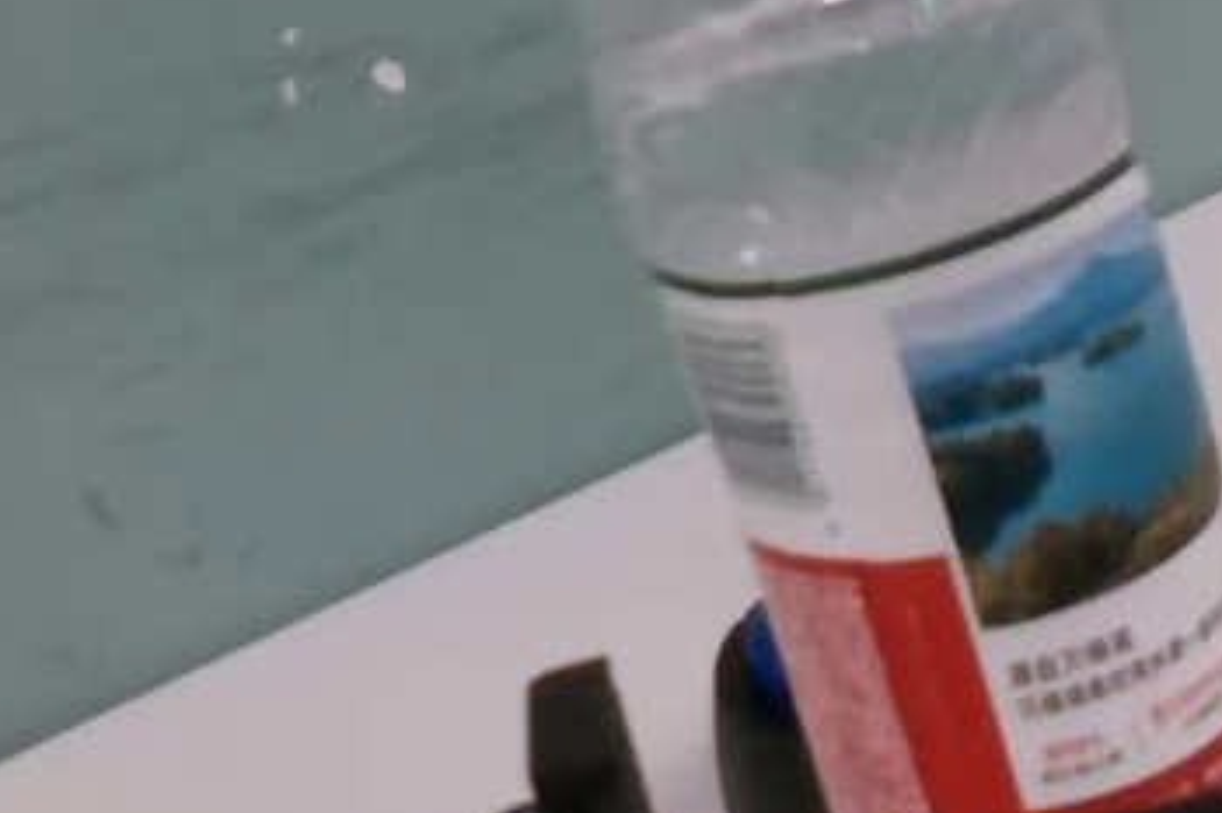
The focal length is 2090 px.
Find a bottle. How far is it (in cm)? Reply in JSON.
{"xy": [860, 109], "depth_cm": 23.6}
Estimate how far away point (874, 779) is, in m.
0.266
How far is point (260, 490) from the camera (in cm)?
53.5
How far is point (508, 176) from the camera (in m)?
0.555
